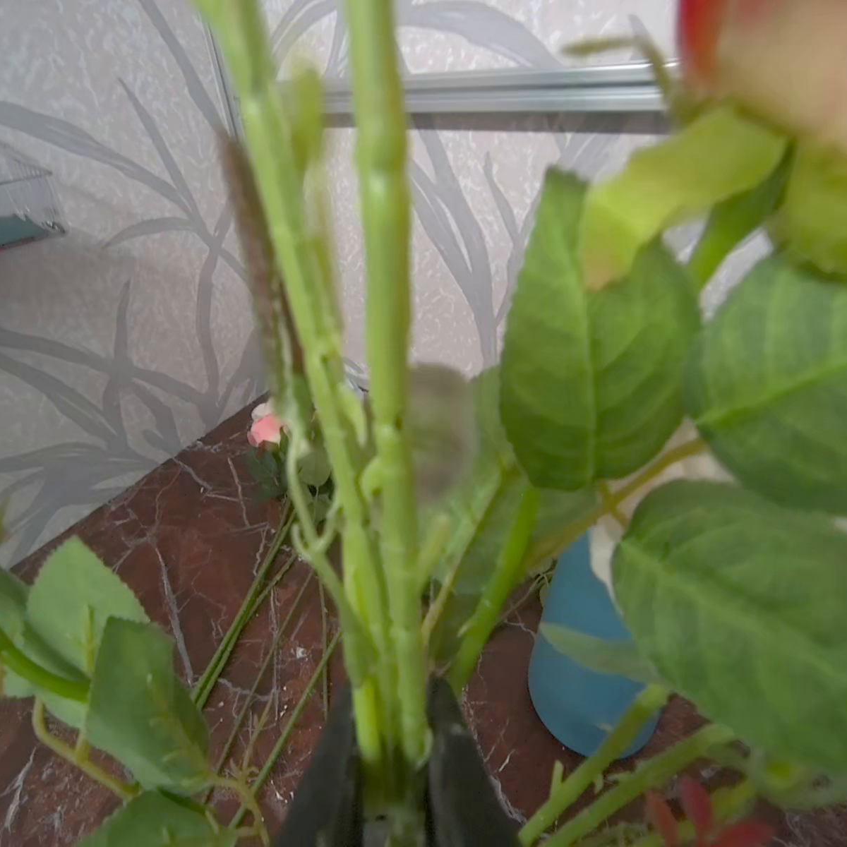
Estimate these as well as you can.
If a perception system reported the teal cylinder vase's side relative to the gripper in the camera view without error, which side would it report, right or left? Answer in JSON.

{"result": "right"}

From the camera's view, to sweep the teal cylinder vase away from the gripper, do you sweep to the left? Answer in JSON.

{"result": "no"}

